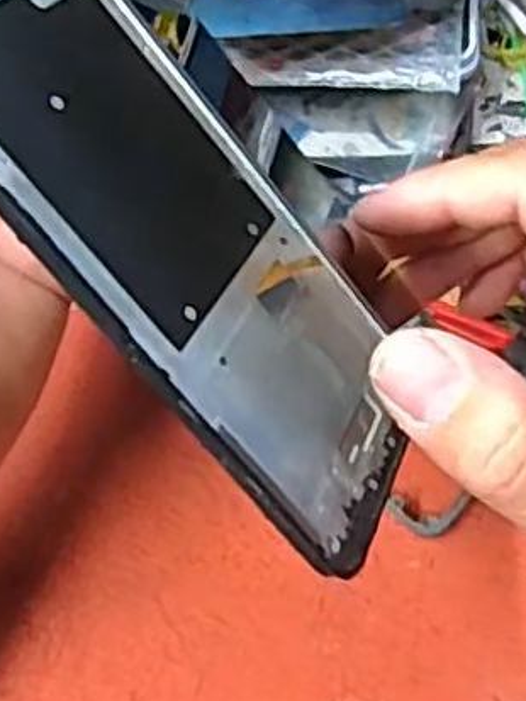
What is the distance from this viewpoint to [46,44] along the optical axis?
227 mm

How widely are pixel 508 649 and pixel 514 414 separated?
15.9 centimetres

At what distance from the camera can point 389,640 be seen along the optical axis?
335 mm

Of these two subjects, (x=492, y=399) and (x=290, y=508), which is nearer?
(x=492, y=399)

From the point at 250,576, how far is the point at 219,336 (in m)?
0.13

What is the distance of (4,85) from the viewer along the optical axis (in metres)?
0.21

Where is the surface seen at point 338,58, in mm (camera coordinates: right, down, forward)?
(26, -103, 348)

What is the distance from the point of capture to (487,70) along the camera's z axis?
38.0cm

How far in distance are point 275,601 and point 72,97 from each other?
0.18 meters

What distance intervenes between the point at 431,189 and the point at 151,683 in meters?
0.19

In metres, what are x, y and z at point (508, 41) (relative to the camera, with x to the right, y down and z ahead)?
(0.097, -0.122, 0.381)

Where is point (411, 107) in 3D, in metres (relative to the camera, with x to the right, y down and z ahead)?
(0.058, -0.095, 0.385)

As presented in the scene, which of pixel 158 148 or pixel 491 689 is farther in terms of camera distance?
pixel 491 689

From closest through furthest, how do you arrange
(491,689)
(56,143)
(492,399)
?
(492,399) → (56,143) → (491,689)

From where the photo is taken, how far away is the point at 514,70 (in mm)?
378

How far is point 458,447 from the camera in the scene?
0.19m

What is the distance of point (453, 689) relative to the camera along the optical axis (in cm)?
32.7

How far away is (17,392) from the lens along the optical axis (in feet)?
0.94

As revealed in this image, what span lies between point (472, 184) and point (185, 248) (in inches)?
2.71

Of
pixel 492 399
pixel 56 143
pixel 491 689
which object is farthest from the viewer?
pixel 491 689

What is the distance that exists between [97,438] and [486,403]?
0.668ft

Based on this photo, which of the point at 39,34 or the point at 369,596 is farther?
the point at 369,596

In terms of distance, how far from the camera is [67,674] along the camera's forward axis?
349mm
